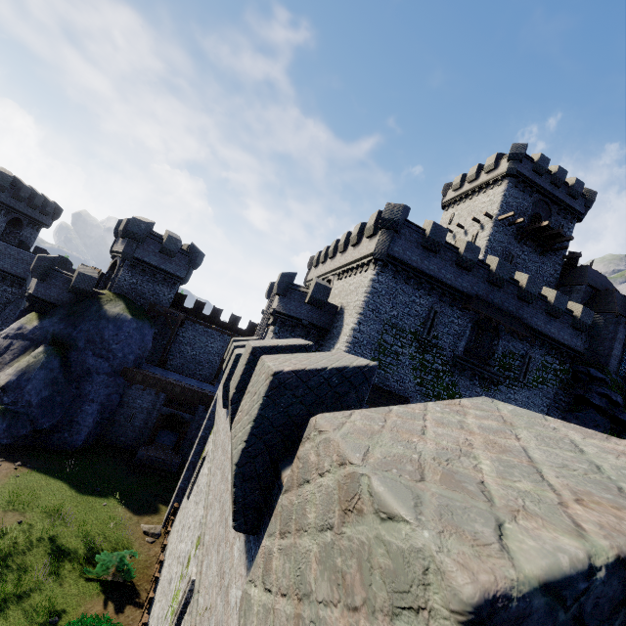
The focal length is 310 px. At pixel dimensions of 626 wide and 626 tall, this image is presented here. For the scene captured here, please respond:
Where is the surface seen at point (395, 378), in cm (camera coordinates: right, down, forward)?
(570, 448, 2158)

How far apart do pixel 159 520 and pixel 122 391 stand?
10230 millimetres

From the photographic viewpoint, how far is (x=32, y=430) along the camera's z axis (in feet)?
66.0

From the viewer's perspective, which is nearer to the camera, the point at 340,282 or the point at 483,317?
the point at 483,317

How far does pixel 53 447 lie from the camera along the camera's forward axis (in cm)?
2064

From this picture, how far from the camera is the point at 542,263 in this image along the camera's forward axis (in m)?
32.4

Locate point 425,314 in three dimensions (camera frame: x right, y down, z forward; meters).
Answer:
(8.04, 0.10, 22.27)

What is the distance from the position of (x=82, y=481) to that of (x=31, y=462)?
3238 mm

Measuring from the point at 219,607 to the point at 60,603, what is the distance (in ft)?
46.7

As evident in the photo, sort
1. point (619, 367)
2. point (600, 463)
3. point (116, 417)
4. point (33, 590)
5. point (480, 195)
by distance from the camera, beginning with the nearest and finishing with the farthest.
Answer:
1. point (600, 463)
2. point (33, 590)
3. point (116, 417)
4. point (619, 367)
5. point (480, 195)

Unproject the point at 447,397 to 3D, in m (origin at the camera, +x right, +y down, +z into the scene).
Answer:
(9.75, 6.13, 22.69)

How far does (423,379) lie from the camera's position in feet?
72.7

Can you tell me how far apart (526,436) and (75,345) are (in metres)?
28.5

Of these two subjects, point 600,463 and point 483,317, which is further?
point 483,317

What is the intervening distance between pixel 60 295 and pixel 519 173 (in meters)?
43.1

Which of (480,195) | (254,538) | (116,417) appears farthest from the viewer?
(480,195)

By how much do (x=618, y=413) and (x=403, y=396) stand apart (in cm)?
1860

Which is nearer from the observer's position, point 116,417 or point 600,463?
point 600,463

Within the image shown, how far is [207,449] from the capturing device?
15641mm

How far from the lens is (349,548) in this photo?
1119 mm

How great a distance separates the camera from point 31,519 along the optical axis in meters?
14.9

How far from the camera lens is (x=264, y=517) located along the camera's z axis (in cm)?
347

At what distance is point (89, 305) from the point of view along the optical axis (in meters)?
24.8
